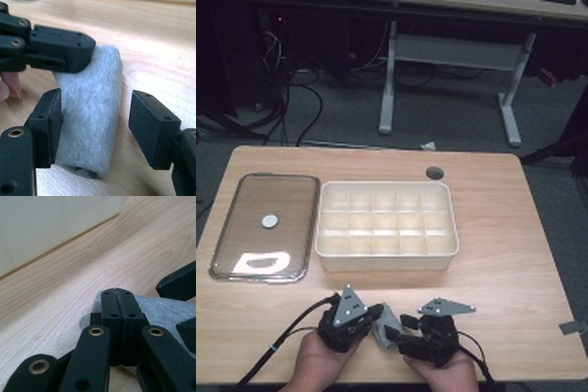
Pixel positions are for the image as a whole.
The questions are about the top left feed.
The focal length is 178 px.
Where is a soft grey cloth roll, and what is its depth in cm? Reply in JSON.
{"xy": [91, 110], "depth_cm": 8.9}
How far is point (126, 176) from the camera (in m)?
0.10
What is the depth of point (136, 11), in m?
0.17
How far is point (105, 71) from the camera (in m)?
0.10
